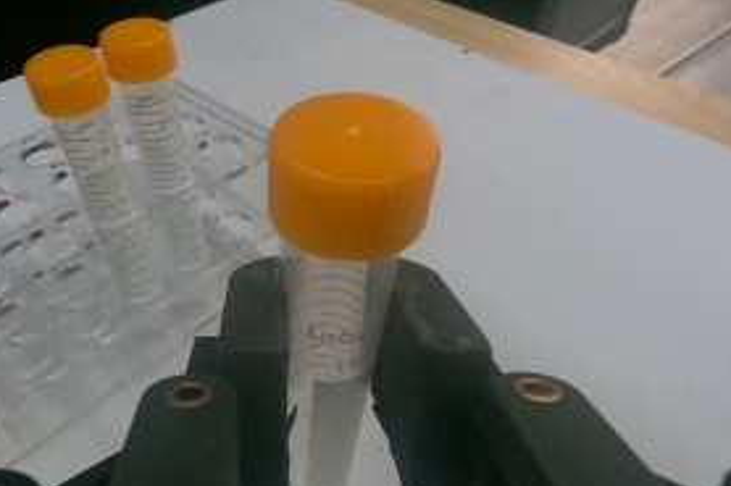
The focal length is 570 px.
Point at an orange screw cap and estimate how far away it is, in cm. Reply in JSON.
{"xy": [135, 40], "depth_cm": 16.0}
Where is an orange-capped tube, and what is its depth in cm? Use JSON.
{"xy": [353, 143], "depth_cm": 5.9}
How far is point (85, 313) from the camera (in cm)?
20.2
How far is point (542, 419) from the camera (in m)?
0.067
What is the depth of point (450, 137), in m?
0.338
